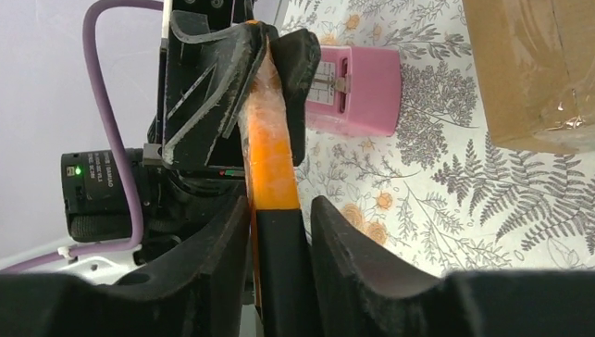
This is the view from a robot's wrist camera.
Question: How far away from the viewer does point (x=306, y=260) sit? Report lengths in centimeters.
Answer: Depth: 11.9 cm.

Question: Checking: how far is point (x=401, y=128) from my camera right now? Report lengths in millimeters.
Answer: Looks like 428 mm.

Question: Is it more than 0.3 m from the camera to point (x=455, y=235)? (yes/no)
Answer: Yes.

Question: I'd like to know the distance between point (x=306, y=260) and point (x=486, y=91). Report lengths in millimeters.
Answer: Looks like 176 mm.

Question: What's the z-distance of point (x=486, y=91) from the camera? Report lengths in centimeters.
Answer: That's 23.8 cm.

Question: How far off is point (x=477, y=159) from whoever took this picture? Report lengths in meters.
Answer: The camera is 0.363 m from point (x=477, y=159).

